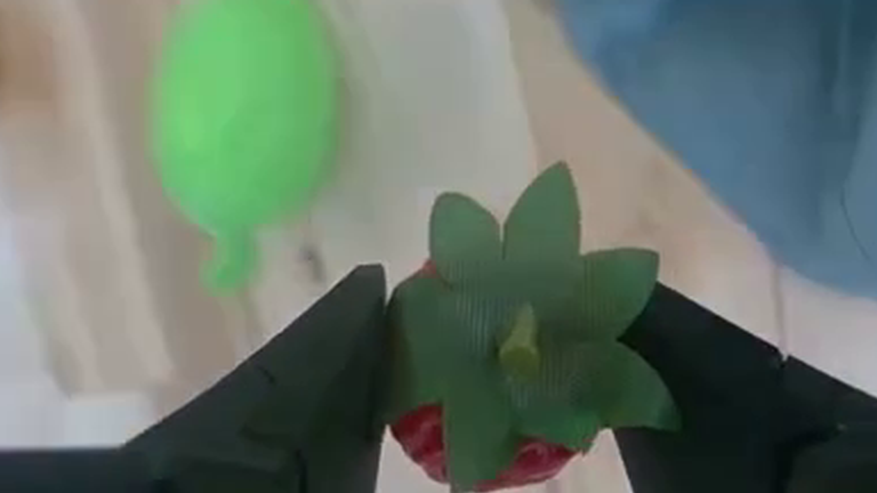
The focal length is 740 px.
> Please find the distance between the green fruit seen at (243,106) and the gripper's fingertips. No need to be exact.
Around 0.10 m.
> To line the tool tip up with the green leaf seen at (467,247), do you move up or down in the image?
Up.
